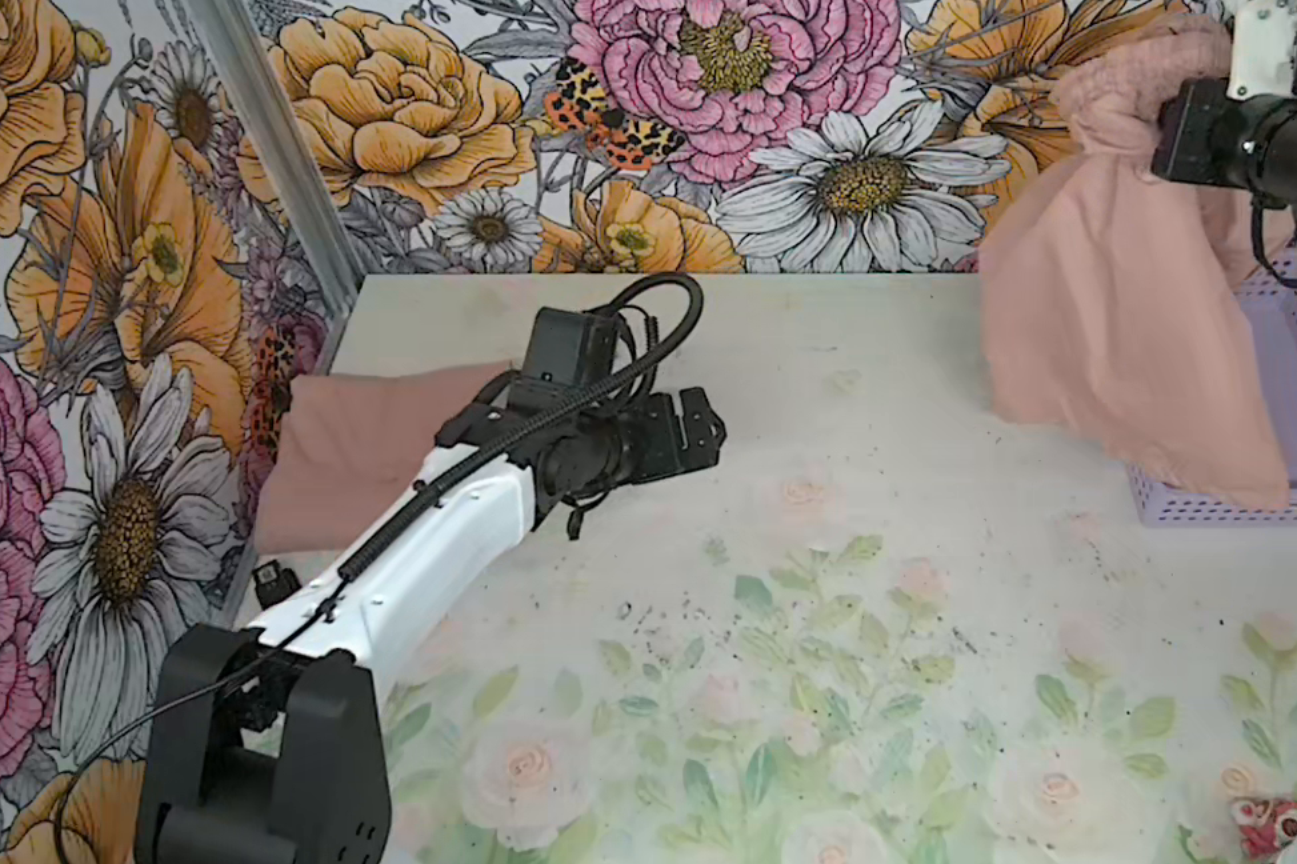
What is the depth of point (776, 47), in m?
1.032
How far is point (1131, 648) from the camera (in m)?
0.938
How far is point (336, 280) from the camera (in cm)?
123.2
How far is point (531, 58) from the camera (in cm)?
104.6
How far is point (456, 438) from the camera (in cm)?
61.9
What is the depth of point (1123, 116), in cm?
72.8
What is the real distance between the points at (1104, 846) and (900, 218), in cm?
69.7
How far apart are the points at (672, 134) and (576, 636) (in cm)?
54.3
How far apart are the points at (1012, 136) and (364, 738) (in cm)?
89.9
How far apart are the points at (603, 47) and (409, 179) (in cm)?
29.7
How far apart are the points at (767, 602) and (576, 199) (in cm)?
53.0
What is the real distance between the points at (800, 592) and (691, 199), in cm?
48.3
